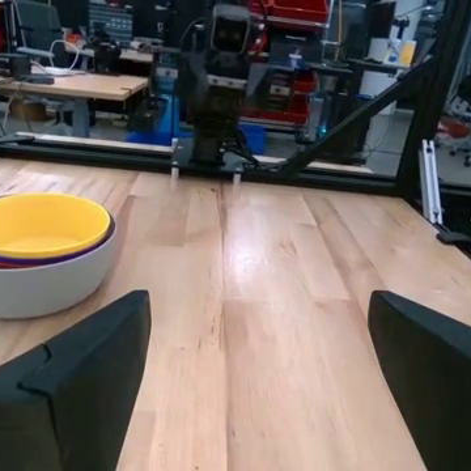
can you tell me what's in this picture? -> a stack of colorful bowls sits on the left of a wooden table between two dark gripper fingers, with a cluttered workshop behind.
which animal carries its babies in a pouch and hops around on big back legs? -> a kangaroo
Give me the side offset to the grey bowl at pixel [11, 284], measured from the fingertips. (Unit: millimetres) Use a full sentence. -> Measured sideways from the fingers, the position of the grey bowl at pixel [11, 284] is 183 mm left.
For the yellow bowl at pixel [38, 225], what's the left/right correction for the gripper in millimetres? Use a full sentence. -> Measured sideways from the fingers, the position of the yellow bowl at pixel [38, 225] is 206 mm left.
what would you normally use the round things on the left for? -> holding or serving food
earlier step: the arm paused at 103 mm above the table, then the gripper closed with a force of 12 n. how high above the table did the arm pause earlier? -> it paused at 103 mm above the table.
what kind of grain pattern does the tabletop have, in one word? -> wood
